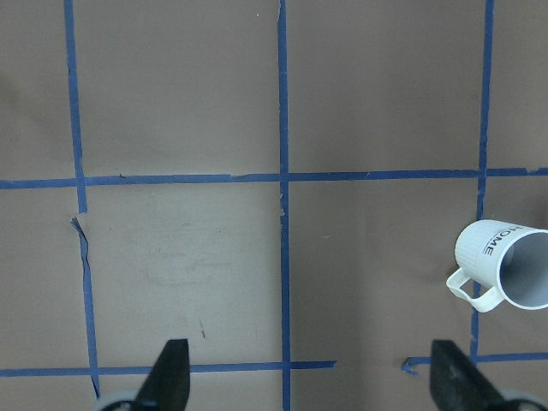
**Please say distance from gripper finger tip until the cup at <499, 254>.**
Approximately 32 cm.

